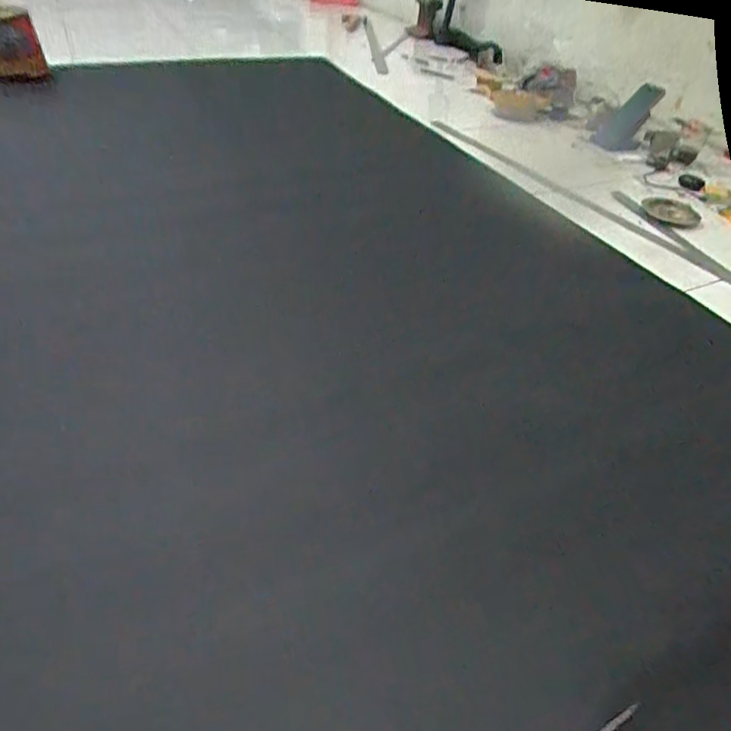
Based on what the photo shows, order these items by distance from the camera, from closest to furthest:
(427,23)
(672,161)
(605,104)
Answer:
(672,161), (605,104), (427,23)

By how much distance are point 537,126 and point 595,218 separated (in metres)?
0.662

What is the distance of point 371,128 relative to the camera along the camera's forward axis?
1008mm

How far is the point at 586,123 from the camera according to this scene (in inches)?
57.28

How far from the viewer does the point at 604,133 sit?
1.286 meters

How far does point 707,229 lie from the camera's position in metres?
0.994

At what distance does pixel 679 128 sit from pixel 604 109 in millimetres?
300

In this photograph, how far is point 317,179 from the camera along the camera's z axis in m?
1.120

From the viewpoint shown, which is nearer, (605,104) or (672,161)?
(672,161)

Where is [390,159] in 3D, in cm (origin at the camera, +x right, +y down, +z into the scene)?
(5.1, -42.4, 102.7)

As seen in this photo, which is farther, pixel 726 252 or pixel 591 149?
pixel 591 149

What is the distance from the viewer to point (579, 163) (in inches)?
50.85

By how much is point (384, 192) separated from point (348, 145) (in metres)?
0.159

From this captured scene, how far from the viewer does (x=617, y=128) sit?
1.255 m

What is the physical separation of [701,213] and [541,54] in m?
0.875

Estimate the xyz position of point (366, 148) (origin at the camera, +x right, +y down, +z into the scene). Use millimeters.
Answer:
(2, -446, 1023)

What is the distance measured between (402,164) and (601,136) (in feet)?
2.044

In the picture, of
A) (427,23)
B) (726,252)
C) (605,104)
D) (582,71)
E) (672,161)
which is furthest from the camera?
(427,23)

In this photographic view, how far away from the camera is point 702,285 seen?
84.9 centimetres

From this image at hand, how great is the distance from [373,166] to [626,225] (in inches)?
21.01

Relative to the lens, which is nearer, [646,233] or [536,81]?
[646,233]

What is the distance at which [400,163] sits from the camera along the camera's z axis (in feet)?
3.358

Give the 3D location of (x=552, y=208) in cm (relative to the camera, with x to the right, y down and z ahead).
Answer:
(37.9, -31.9, 100.9)
